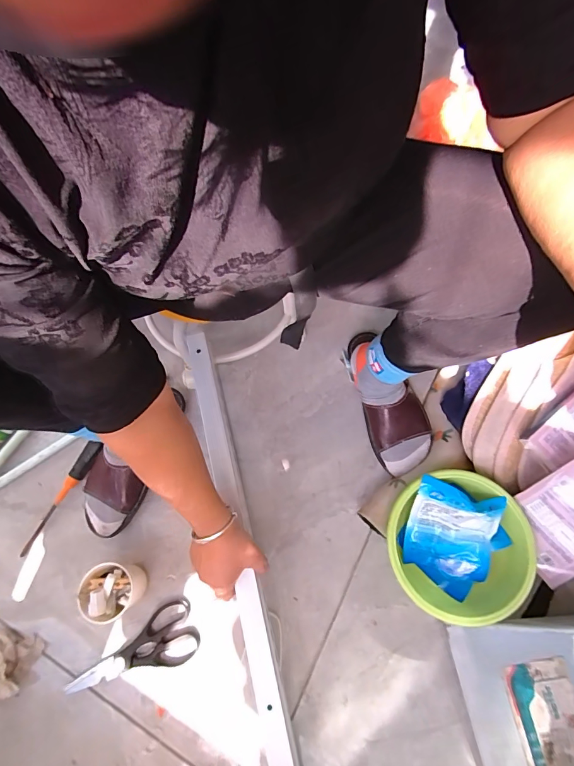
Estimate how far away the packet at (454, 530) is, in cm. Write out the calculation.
Edge pixels: (502, 496), (459, 602)
Physical span parallel to the image plane ≈ 16.9 cm
Apparent span = √((502 − 459)² + (602 − 496)²) = 114 px
Focal length ≈ 380 px
Depth = focal length × physical span / apparent span = 380 × 16.9 / 114 = 56.3 cm
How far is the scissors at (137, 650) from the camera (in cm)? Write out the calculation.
Edge pixels: (70, 693), (184, 597)
Physical span parallel to the image plane ≈ 21.8 cm
Apparent span = √((184 − 70)² + (693 − 597)²) = 149 px
Depth = focal length × physical span / apparent span = 380 × 21.8 / 149 = 55.6 cm
